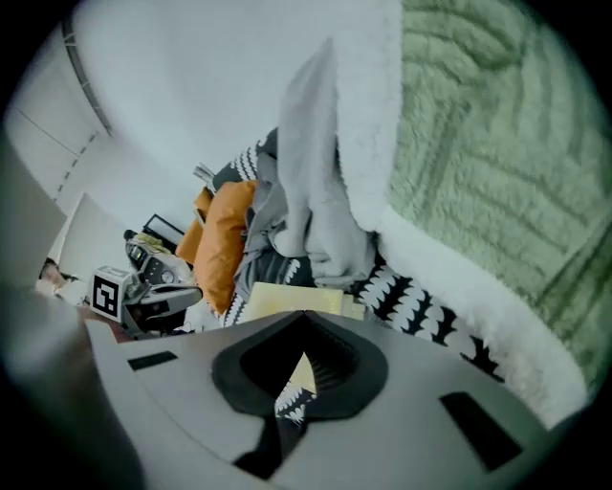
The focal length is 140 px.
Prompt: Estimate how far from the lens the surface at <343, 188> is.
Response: roughly 14.9 centimetres

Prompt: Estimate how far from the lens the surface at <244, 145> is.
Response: roughly 52.9 centimetres

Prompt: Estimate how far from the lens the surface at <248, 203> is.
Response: roughly 47.9 centimetres

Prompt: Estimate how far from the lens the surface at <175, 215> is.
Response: roughly 196.4 centimetres

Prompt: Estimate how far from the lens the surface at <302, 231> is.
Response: roughly 24.0 centimetres

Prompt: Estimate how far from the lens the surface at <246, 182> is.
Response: roughly 48.2 centimetres

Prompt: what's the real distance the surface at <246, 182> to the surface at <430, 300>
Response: roughly 60.2 centimetres

